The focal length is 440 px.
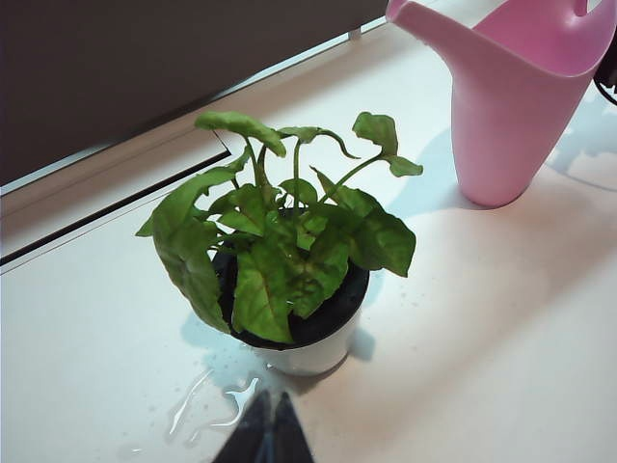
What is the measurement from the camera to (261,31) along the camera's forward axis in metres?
0.69

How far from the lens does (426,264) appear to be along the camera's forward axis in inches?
19.43

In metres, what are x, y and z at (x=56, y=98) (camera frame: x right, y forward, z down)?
(-0.350, 0.592, -0.180)

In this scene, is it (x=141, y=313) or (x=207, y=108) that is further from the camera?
(x=207, y=108)

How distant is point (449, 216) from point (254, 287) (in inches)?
13.48

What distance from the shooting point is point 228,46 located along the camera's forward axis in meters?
0.68

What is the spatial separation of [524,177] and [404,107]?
0.25m

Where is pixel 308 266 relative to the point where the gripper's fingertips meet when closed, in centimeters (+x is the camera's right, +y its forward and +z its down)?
(0.4, 17.7, -1.7)

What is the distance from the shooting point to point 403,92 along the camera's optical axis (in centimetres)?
69.1

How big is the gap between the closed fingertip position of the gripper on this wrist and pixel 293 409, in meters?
0.34

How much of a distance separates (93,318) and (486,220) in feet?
1.54

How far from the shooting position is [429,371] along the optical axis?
420mm

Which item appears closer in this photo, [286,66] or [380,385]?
[380,385]

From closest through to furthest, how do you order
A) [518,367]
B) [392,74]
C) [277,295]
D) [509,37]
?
[277,295], [518,367], [509,37], [392,74]

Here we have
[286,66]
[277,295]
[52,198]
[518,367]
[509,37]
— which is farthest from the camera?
[286,66]

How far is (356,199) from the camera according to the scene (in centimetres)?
28.4

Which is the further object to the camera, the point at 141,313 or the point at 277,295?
the point at 141,313

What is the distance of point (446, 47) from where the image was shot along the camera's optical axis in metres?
0.33

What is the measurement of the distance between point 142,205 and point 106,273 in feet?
0.36

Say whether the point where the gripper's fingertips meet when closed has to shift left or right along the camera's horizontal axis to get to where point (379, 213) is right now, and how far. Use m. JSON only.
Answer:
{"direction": "right", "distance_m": 0.049}

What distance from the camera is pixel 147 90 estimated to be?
2.144 feet

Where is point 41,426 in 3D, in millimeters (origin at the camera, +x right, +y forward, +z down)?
(-271, 432, 192)

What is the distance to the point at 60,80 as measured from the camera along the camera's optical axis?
580 millimetres

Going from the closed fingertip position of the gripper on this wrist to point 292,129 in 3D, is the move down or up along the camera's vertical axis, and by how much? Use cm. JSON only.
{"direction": "up", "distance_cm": 11.1}

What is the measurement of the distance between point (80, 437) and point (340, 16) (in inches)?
27.75

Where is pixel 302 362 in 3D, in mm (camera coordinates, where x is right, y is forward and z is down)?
(-12, 365, 108)

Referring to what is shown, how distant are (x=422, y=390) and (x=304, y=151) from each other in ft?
1.20
